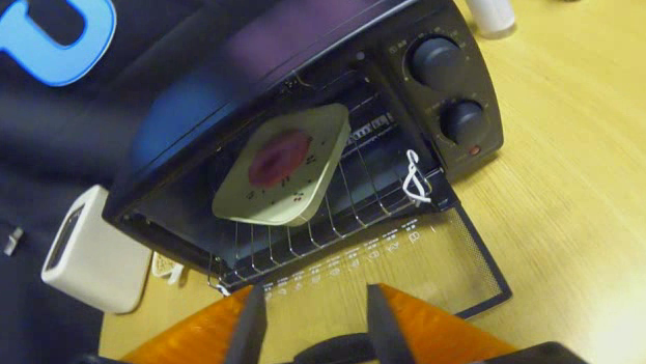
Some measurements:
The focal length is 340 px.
Ranking the spot at (x=567, y=205) and the spot at (x=499, y=174) by distance from the camera, which comes out farther?
Answer: Between the spot at (x=567, y=205) and the spot at (x=499, y=174), the more distant from the lens is the spot at (x=499, y=174).
How far is the spot at (x=538, y=270) from me, looking through this camera?
Answer: The spot at (x=538, y=270) has a depth from the camera of 199 millimeters.
What depth does the camera see the spot at (x=282, y=346) at?
Answer: The distance from the camera to the spot at (x=282, y=346) is 274 millimeters.
Say the depth of the spot at (x=489, y=137).
Answer: In this image, the depth of the spot at (x=489, y=137) is roughly 262 millimeters.
Estimate the true distance between the spot at (x=538, y=270) and the spot at (x=282, y=346).
Answer: The Euclidean distance from the spot at (x=538, y=270) to the spot at (x=282, y=346) measures 224 millimeters.
